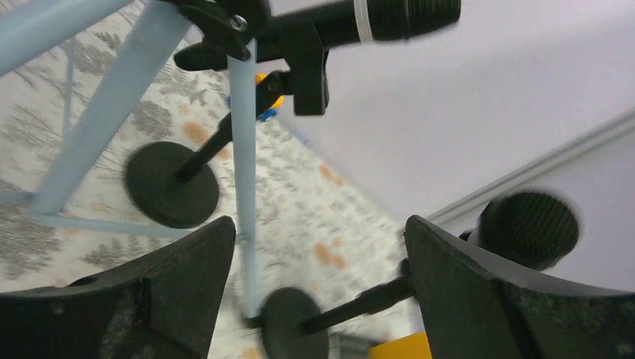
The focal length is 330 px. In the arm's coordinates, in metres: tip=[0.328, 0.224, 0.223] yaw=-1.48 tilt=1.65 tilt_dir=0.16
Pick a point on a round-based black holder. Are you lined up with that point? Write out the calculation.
Round-based black holder: pixel (177, 202)
Going straight down, the gripper lands at: (132, 348)
Gap right in the picture ≈ -0.015 m, ignoring height (the point only appears right of the landing spot because of the viewpoint)
Gap up in the picture ≈ 0.145 m
Picture right, in the arm's axes = (cos(yaw), sin(yaw)) = (cos(-1.48), sin(-1.48)) = (0.091, -0.996)
Picture up, in the arm's axes = (-sin(yaw), cos(yaw)) = (0.996, 0.091)
Move = gap right · picture right + gap up · picture up = -0.015 · (0.091, -0.996) + 0.145 · (0.996, 0.091) = (0.143, 0.028) m
New position = tip + move = (0.328, 0.224) + (0.143, 0.028) = (0.471, 0.252) m
Length of the move = √(0.143² + 0.028²) = 0.146 m
Lined up (within 0.02 m)? 0.146 ≥ 0.02, so no
